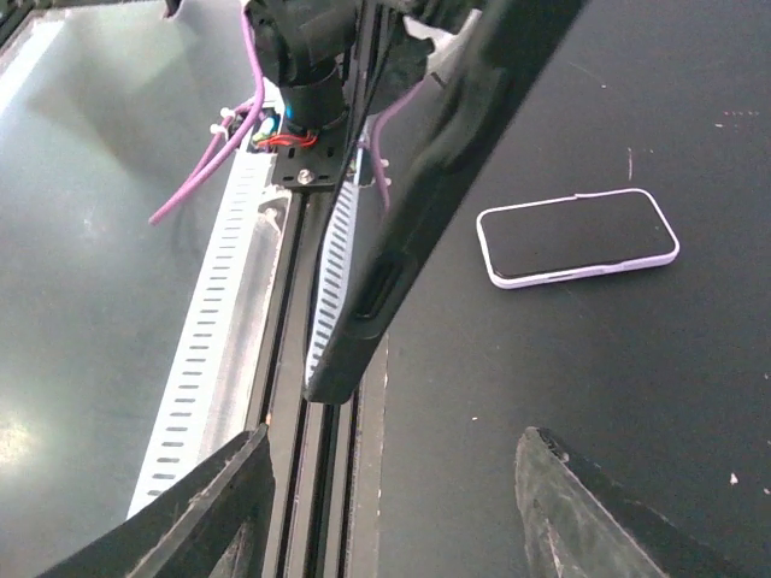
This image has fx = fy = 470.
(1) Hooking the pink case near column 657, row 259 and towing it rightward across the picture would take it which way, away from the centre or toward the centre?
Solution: away from the centre
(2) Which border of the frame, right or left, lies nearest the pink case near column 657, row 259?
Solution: right
